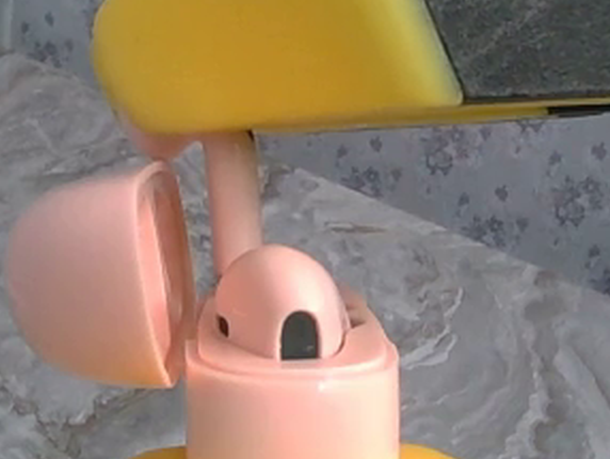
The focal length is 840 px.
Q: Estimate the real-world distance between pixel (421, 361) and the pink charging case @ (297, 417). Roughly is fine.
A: About 0.47 m.
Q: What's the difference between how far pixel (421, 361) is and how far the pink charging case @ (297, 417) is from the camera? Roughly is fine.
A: About 0.46 m.
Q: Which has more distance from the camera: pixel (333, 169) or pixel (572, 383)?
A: Pixel (333, 169).
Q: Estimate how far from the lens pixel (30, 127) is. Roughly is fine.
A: About 0.64 m.
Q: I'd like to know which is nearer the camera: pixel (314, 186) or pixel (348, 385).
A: Pixel (348, 385).
